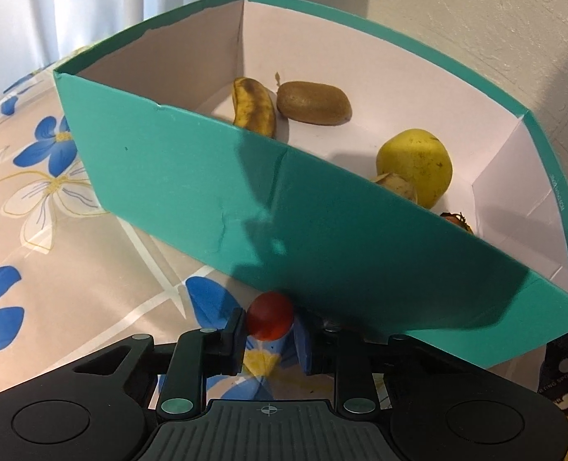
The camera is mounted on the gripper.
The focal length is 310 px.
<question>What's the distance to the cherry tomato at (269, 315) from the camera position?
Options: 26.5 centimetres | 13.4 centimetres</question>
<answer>13.4 centimetres</answer>
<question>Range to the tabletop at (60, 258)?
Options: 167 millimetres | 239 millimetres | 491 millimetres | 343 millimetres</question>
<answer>167 millimetres</answer>
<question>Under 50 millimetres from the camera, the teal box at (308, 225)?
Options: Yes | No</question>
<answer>No</answer>
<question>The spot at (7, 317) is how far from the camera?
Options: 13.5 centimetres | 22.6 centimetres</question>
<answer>13.5 centimetres</answer>
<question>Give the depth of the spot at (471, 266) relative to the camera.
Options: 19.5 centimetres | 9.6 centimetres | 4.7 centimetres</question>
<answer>9.6 centimetres</answer>
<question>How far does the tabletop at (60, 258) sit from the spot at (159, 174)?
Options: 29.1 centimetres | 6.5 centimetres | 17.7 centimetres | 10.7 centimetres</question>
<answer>10.7 centimetres</answer>
